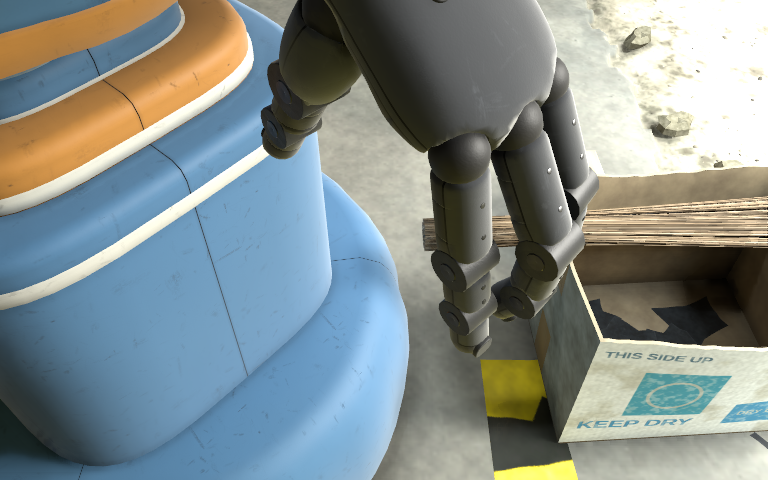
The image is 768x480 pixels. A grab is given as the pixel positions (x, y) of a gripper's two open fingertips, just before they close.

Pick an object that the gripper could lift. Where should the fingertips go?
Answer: [[649, 122], [700, 125]]

